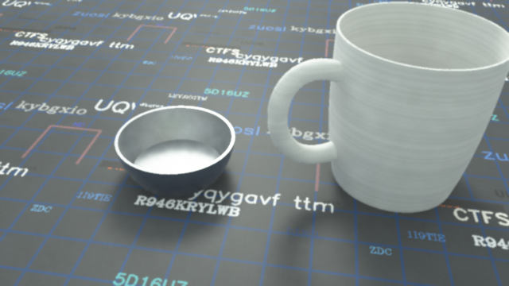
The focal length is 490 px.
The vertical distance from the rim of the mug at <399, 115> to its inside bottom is 77 millimetres.
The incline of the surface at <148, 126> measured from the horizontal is 74 deg.
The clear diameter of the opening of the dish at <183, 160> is 62 millimetres.
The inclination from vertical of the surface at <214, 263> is 90 deg.
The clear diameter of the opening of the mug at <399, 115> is 80 millimetres.
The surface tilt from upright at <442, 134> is 2 deg.
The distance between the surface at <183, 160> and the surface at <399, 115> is 127 millimetres.
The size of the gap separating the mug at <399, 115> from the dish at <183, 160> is 25 millimetres.
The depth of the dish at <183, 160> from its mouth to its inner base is 19 millimetres.
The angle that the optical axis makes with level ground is 35 deg.
